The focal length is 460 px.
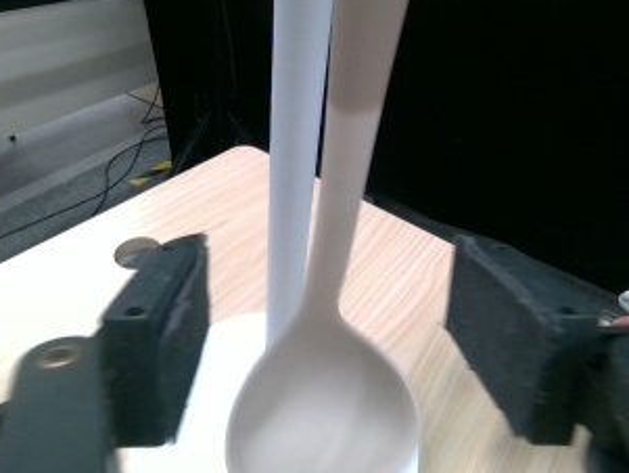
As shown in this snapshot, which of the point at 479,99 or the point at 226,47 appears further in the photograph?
the point at 226,47

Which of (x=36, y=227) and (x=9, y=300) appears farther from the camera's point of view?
(x=36, y=227)

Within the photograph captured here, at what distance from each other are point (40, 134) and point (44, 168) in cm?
27.8

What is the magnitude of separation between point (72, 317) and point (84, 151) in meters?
1.681

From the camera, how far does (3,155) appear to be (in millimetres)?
1743

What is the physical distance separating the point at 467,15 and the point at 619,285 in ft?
2.774

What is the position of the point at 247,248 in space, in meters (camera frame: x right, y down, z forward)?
(-0.074, 0.013, 0.495)

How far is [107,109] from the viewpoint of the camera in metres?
2.133

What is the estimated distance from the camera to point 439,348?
419 mm

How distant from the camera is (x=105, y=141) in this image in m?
1.916

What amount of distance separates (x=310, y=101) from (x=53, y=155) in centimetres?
196.4

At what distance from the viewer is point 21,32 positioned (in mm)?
1341

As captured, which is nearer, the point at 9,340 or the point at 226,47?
the point at 9,340

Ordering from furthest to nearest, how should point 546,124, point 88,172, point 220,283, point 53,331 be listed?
point 88,172 → point 546,124 → point 220,283 → point 53,331

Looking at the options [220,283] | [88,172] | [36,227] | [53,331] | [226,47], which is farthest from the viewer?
[88,172]

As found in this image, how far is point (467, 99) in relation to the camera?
1251 millimetres

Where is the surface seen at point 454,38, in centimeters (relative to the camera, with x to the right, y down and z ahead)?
(35.6, -50.6, 118.3)

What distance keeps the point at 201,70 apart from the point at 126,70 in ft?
1.769

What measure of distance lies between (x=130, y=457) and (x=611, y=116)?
121.0 cm

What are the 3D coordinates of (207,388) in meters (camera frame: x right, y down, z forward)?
(-0.084, 0.118, 0.349)

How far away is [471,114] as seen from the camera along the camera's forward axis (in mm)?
1267

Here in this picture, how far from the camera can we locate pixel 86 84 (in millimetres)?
1603

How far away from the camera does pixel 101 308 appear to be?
40.8 cm
